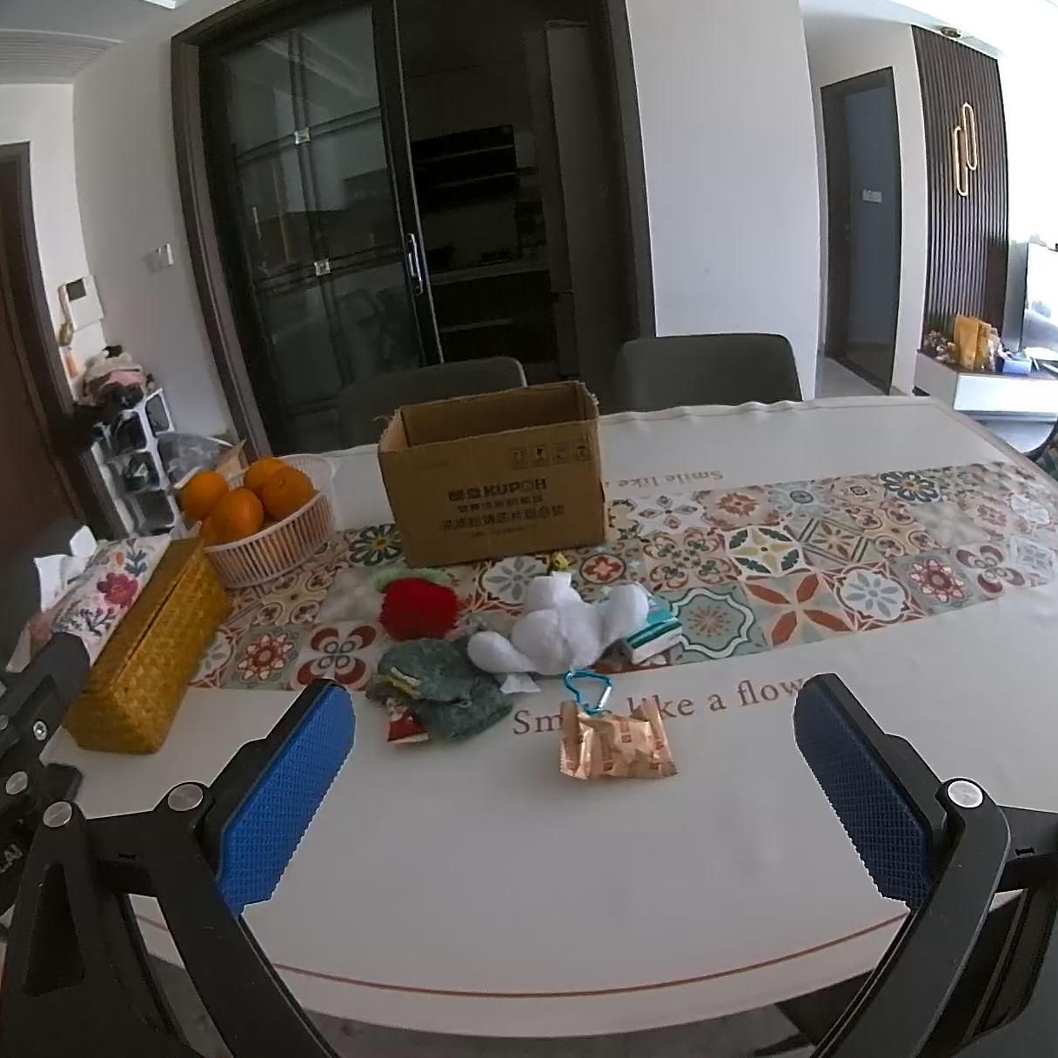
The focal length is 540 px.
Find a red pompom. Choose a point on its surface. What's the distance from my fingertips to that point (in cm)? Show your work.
Where the fingertips would meet: pixel (577, 674), depth ≈ 12.9 cm
Red pompom: pixel (418, 608), depth ≈ 48.1 cm
Ahead = object depth − fingertip depth = 48.1 − 12.9 = 35.2 cm
Right of the fingertips ≈ -14.5 cm
Down from the fingertips ≈ 4.0 cm
Total distance = √(ahead² + right² + down²) = √(35.2² + (-14.5)² + 4.0²) = 38.3 cm
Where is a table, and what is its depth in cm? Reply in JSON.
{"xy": [478, 885], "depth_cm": 29.9}
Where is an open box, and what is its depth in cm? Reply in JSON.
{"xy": [496, 485], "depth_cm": 55.6}
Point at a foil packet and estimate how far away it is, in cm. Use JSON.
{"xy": [618, 750], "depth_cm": 35.9}
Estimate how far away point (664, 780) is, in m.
0.36
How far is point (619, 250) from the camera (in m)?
1.66
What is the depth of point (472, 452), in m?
0.53
